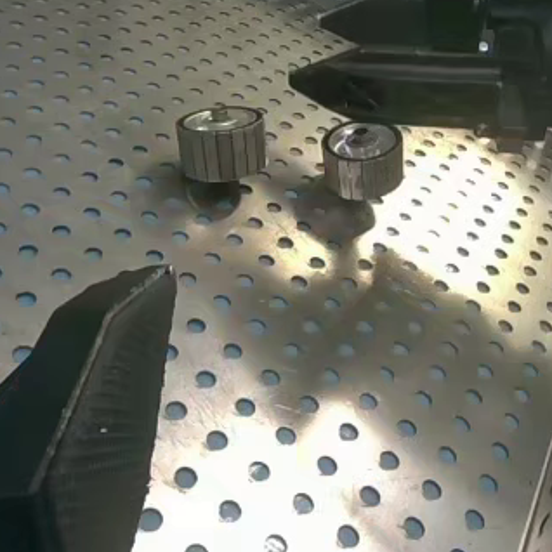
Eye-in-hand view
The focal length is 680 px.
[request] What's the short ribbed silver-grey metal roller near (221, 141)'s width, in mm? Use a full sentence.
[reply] A gripper closing on the short ribbed silver-grey metal roller near (221, 141) needs an opening of about 33 mm.
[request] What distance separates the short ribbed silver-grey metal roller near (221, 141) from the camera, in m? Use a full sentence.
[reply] The short ribbed silver-grey metal roller near (221, 141) has a depth from the camera of 0.262 m.
